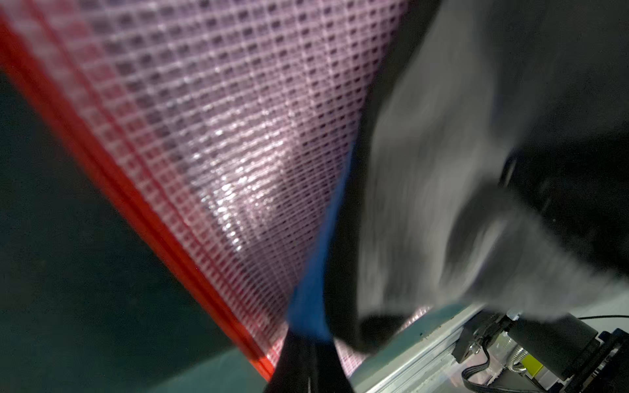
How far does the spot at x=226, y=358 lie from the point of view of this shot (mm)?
The estimated depth of the spot at x=226, y=358 from the camera is 86 millimeters.
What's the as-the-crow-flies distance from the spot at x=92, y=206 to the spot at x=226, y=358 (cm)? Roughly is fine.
Going straight from the spot at x=92, y=206 to the spot at x=226, y=358 covers 7 centimeters.
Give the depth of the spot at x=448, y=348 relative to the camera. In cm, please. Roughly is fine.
The spot at x=448, y=348 appears at a camera distance of 23 centimeters.
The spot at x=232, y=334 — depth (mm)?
The estimated depth of the spot at x=232, y=334 from the camera is 79 millimeters.
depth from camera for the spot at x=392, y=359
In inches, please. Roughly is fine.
The range from the camera to the spot at x=392, y=359 is 7 inches.
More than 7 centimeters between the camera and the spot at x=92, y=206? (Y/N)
N
